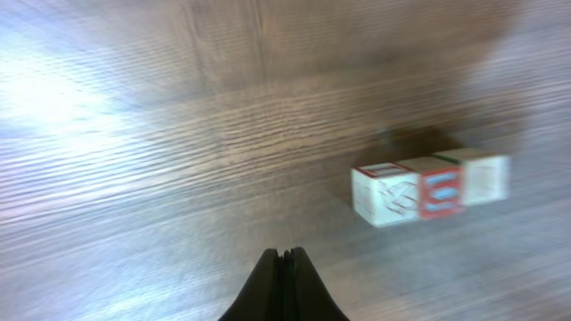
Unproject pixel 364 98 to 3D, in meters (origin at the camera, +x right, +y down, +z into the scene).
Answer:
(0.050, -0.040, 0.185)

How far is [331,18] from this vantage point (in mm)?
172

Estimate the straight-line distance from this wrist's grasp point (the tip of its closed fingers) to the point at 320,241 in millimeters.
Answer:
110

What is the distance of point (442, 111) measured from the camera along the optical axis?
7.76 inches

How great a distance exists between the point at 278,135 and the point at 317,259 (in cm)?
9.1

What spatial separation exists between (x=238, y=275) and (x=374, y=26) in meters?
0.183

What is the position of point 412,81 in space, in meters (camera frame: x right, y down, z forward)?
(0.083, -0.052, 0.189)

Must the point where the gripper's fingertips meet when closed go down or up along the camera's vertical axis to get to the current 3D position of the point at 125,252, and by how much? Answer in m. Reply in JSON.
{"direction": "down", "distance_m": 0.023}

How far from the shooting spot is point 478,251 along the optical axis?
22.7 cm

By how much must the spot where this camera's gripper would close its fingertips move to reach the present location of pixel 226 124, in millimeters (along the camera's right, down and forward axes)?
(-35, -56, 78)

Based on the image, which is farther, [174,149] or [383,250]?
[383,250]

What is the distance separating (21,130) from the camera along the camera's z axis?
154mm

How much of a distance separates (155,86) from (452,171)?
180 millimetres

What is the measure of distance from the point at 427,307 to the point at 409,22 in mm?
213

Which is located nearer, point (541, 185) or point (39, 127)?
point (39, 127)

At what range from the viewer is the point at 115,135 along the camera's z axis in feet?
0.537

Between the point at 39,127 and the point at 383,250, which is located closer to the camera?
the point at 39,127

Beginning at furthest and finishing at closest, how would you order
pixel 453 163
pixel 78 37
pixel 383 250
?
pixel 383 250
pixel 453 163
pixel 78 37

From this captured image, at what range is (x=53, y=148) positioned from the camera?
0.159m

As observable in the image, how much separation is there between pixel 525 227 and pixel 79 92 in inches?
12.88

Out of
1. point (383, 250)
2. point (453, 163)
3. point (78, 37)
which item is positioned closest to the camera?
point (78, 37)

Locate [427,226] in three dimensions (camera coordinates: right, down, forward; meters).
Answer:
(0.106, 0.049, 0.214)

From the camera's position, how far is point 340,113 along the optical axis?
18.4 centimetres

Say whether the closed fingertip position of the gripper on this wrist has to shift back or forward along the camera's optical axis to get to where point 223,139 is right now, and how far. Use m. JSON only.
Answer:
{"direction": "forward", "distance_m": 0.079}

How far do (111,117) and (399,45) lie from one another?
0.585 ft

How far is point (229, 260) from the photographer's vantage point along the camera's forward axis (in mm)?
191

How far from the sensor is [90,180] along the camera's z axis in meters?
0.166
